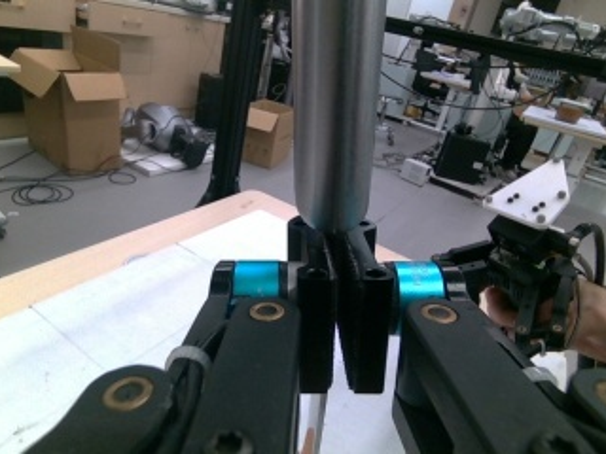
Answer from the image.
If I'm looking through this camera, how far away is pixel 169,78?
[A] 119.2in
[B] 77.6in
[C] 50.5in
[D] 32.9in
A
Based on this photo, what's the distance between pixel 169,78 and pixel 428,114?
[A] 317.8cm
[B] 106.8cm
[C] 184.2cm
A
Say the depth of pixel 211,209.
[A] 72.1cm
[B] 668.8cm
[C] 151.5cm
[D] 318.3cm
A
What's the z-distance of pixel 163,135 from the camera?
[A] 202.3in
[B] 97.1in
B
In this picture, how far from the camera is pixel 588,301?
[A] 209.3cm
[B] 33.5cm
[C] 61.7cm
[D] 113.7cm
B
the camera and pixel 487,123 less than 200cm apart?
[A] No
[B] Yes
A
